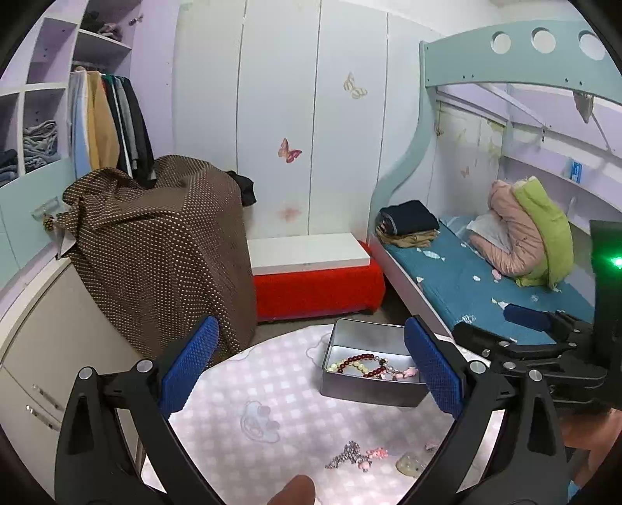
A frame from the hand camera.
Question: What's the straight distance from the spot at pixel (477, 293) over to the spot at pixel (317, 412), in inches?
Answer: roughly 37.9 inches

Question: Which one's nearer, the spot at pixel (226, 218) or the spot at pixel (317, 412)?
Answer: The spot at pixel (317, 412) is in front.

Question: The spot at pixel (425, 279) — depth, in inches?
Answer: The depth is 38.2 inches.

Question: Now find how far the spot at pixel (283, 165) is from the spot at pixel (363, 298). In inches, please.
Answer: Around 32.9 inches.

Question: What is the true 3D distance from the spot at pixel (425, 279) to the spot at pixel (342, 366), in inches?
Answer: About 31.7 inches.

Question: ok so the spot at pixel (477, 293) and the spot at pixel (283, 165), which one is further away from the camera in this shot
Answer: I think the spot at pixel (283, 165).

